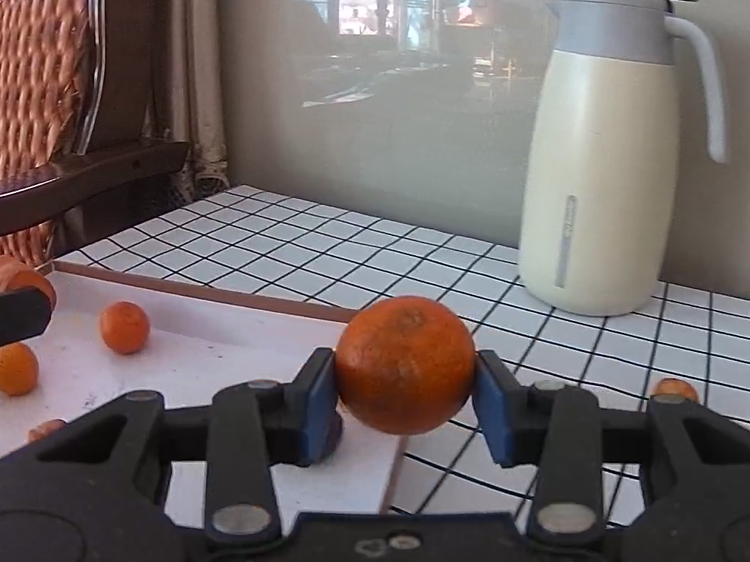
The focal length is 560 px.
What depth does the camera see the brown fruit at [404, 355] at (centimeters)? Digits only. 13
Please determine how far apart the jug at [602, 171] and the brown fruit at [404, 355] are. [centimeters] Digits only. 34
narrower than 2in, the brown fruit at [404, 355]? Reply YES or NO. YES
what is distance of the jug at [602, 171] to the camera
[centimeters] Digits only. 42
